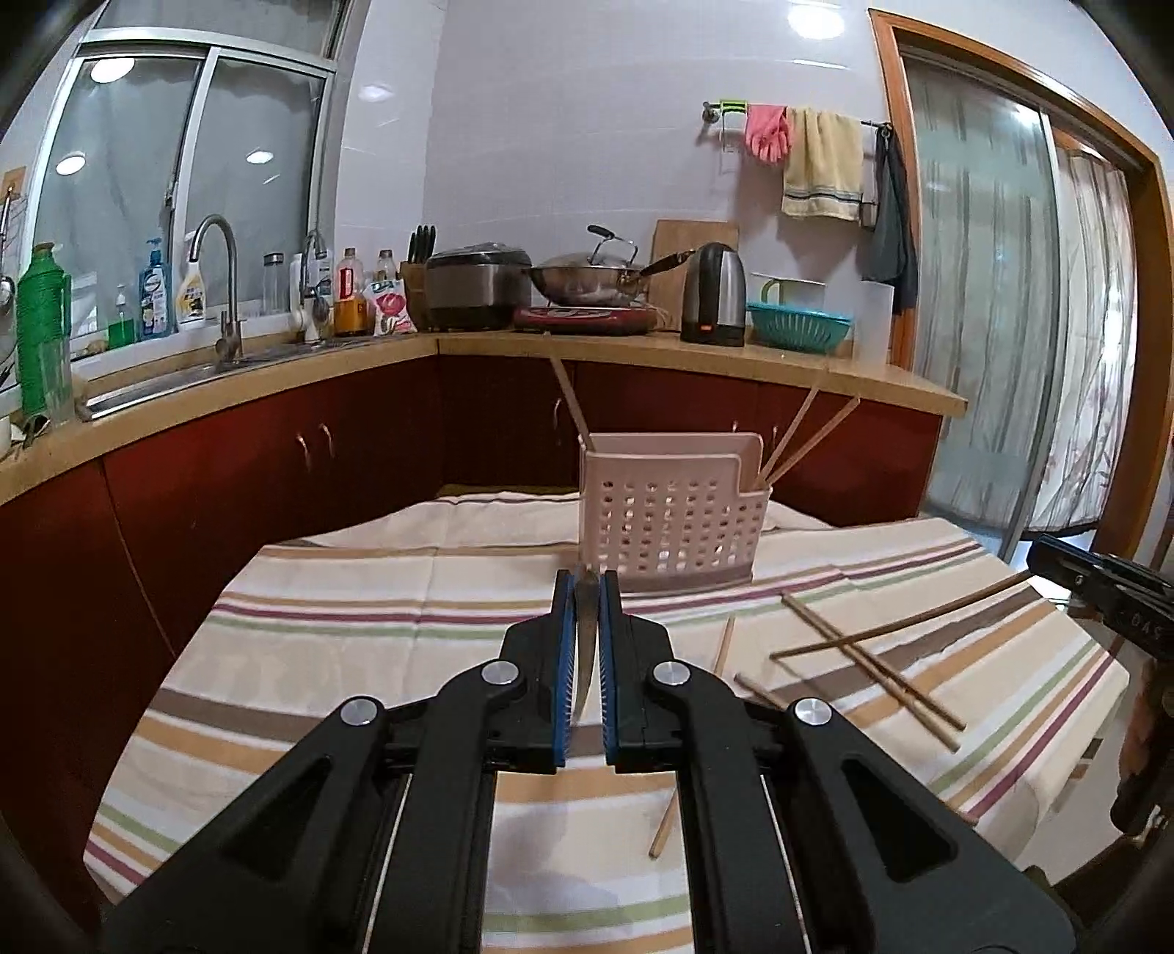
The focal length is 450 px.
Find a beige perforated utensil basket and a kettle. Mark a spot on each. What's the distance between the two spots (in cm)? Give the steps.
Beige perforated utensil basket: pixel (670, 511), depth: about 39.9 cm
Kettle: pixel (715, 279), depth: about 86.1 cm
Difference in the image plane: about 47.9 cm
Depth difference = 86.1 - 39.9 = 46.2 cm
Straight-line distance = sqrt(difference in the image plane^2 + depth difference^2) = sqrt(47.9^2 + 46.2^2) = 66.5 cm
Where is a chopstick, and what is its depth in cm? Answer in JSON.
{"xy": [952, 604], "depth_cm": 36.4}
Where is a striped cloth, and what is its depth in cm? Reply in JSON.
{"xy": [385, 607], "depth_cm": 38.5}
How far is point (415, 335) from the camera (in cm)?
105.4
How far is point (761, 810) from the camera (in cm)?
4.3
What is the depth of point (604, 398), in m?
0.887
